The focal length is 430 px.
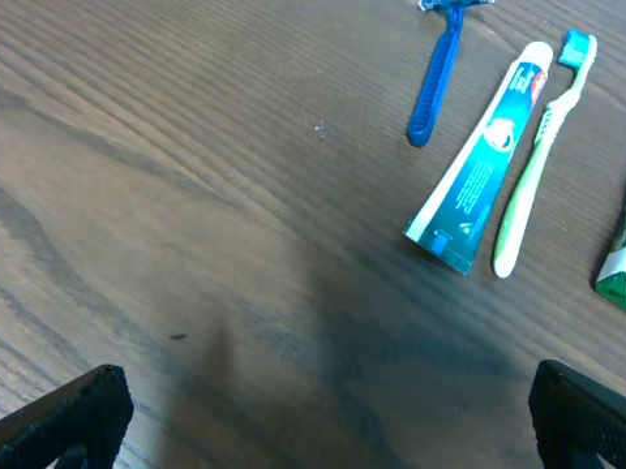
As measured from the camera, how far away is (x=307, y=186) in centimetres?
19.9

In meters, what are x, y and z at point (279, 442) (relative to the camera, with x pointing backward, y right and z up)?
(-0.153, -0.012, -0.076)

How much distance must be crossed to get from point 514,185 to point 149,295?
0.593 ft

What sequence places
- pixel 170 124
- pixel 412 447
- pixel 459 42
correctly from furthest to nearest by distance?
pixel 459 42
pixel 170 124
pixel 412 447

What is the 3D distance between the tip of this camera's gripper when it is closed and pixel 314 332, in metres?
0.076

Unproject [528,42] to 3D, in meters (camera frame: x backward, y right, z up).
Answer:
(-0.261, 0.135, 0.120)

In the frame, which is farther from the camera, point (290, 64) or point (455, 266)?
point (290, 64)

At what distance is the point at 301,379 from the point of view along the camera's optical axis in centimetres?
16.3

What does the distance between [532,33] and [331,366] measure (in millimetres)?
245

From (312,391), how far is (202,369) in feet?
0.139

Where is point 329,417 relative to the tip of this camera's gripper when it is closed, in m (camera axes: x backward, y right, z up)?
(-0.064, 0.005, -0.035)

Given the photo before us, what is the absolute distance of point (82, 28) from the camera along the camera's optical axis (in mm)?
223

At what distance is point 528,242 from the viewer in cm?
20.0

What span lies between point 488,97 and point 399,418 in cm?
18.0

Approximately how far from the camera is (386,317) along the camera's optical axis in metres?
0.177

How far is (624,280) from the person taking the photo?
17.8 centimetres

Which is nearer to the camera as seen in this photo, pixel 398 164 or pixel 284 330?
pixel 284 330

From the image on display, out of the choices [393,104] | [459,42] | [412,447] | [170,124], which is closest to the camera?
[412,447]

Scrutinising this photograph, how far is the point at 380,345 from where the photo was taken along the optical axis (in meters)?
0.172

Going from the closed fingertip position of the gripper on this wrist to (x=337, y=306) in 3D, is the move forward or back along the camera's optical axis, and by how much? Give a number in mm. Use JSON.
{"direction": "forward", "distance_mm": 82}

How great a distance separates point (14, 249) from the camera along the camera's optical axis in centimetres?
17.1

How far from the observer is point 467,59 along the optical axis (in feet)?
0.814

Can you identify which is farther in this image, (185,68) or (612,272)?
(185,68)

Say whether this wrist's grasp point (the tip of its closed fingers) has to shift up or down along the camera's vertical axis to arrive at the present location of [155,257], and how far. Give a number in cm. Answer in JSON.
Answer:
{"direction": "up", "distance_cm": 2.4}

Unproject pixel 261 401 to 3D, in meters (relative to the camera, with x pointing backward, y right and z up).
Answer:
(-0.158, -0.019, -0.063)

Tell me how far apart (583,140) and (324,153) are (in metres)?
0.149
